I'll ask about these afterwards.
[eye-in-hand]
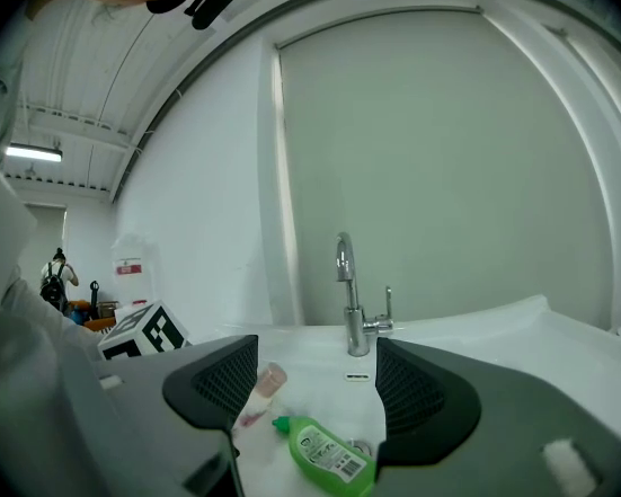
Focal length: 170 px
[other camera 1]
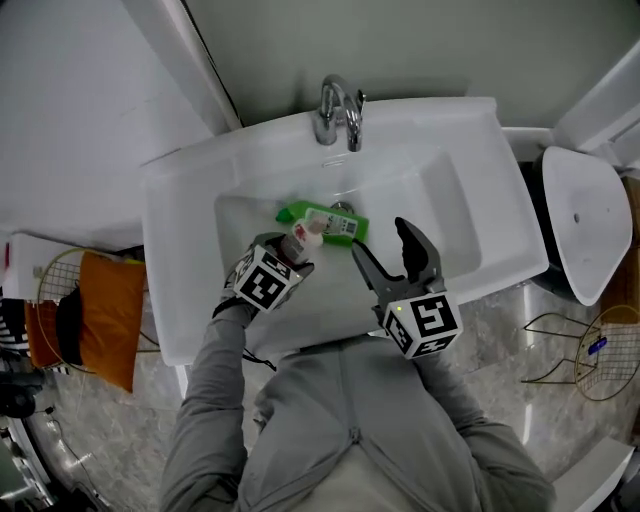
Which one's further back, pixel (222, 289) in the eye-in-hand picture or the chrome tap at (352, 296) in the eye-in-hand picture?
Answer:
pixel (222, 289) in the eye-in-hand picture
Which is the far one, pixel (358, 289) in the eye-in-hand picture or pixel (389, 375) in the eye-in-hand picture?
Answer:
pixel (358, 289) in the eye-in-hand picture
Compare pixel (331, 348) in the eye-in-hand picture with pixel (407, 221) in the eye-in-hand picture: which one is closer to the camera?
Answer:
pixel (331, 348) in the eye-in-hand picture
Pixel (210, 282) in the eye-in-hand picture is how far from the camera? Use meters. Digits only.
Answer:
0.623
